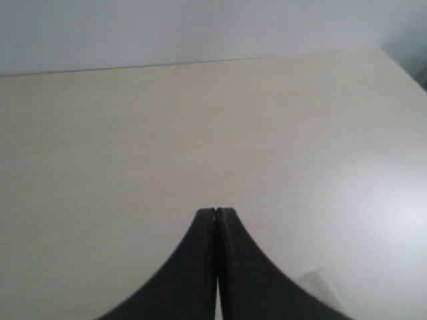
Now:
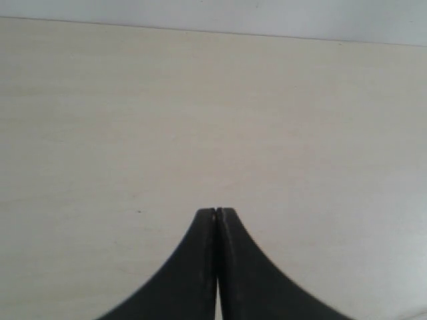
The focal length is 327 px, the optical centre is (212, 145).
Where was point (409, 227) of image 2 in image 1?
[256, 221]
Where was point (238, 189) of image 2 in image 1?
[89, 233]
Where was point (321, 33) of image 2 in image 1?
[160, 56]
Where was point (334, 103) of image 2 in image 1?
[181, 122]
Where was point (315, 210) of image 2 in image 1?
[171, 231]
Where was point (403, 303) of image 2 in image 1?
hidden
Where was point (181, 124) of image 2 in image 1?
[14, 178]
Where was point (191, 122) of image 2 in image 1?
[26, 173]
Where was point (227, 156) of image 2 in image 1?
[74, 200]
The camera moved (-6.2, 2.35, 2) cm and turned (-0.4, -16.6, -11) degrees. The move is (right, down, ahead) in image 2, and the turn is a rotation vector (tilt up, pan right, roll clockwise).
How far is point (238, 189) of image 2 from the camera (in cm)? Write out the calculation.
Match in image 1: (89, 233)
Lens distortion: small
Corrected for the turn = (89, 233) rotated by (0.4, 16.6, 11) degrees = (176, 210)
Parallax in x = 176 - 238 = -62 px
Pixels from centre = 176 - 212 = -36 px
Depth = (focal length · move right - pixels from centre · move ahead) / parallax = (327 · (-6.2) - (-36) · 2) / (-62) = (-2027.4 - (-72)) / (-62) = -1955.4 / (-62) = 31.5 cm
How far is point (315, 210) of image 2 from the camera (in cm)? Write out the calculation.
Match in image 1: (171, 231)
Lens distortion: small
Corrected for the turn = (171, 231) rotated by (0.4, 16.6, 11) degrees = (250, 228)
Parallax in x = 250 - 315 = -65 px
Pixels from centre = 250 - 212 = 38 px
Depth = (focal length · move right - pixels from centre · move ahead) / parallax = (327 · (-6.2) - 38 · 2) / (-65) = (-2027.4 - 76) / (-65) = -2103.4 / (-65) = 32.4 cm
